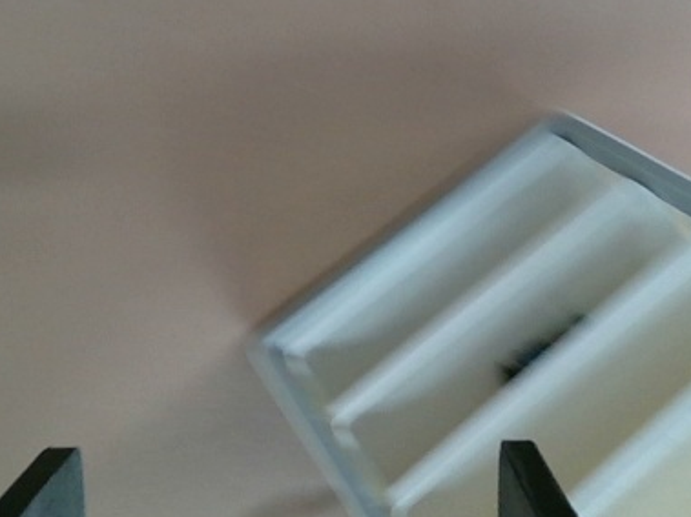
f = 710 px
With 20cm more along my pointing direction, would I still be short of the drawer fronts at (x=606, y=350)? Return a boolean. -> True
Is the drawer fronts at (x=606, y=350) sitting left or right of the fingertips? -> Right
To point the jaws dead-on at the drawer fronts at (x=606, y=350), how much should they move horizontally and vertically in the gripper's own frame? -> Right: 17.4cm, down: 5.8cm
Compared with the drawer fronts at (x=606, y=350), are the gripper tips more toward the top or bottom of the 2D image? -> Bottom
